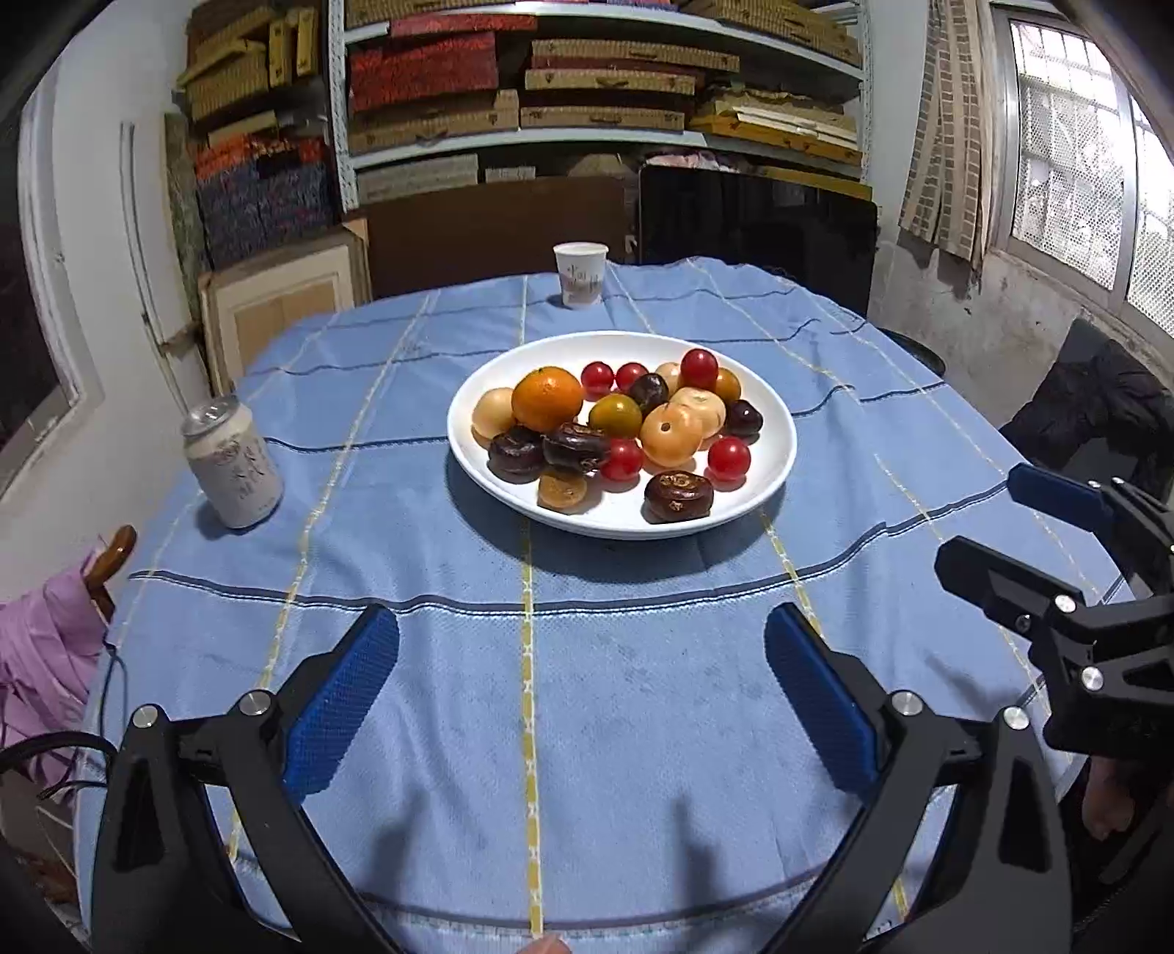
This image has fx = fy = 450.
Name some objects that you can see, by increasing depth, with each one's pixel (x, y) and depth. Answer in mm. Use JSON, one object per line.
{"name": "silver drink can", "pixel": [230, 462], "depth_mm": 245}
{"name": "dark brown date", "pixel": [671, 495], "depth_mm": 257}
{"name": "dark brown date", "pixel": [576, 447], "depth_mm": 261}
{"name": "white plate", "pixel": [616, 516], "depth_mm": 276}
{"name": "red cherry tomato", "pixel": [728, 459], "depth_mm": 284}
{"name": "red cherry tomato", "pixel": [624, 461], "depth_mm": 284}
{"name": "dark brown date", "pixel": [517, 452], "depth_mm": 290}
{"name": "beige round fruit", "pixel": [671, 434], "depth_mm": 294}
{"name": "beige round fruit", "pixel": [492, 415], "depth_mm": 310}
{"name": "beige round fruit", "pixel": [708, 407], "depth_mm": 315}
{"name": "dark brown date", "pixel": [650, 390], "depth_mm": 321}
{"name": "red cherry tomato", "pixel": [698, 368], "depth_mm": 325}
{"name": "red cherry tomato", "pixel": [597, 379], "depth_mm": 368}
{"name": "red cherry tomato", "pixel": [629, 373], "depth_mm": 368}
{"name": "white paper cup", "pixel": [580, 265], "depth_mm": 538}

